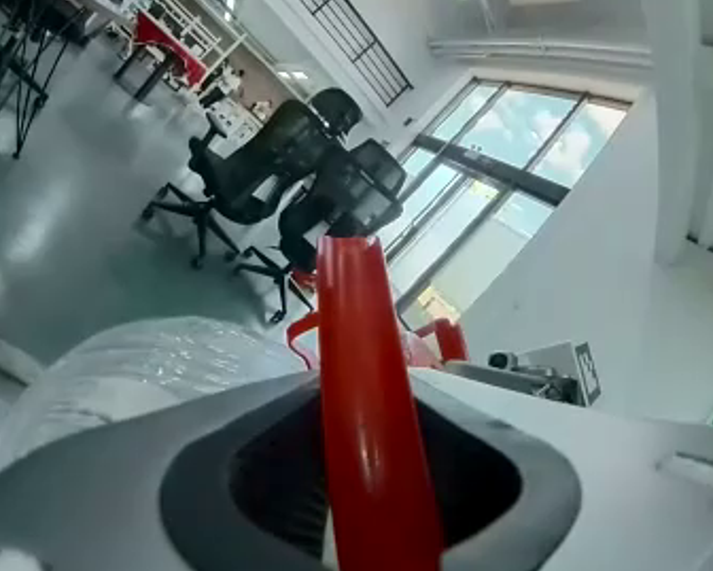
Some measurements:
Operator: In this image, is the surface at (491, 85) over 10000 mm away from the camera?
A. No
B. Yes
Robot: A.
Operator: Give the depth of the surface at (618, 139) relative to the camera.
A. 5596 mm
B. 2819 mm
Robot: B.
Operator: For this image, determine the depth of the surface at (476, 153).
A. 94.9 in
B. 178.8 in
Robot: B.
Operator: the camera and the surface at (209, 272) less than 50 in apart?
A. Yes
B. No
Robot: B.
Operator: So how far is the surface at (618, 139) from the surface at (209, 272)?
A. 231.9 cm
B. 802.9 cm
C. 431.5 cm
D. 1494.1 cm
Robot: C.
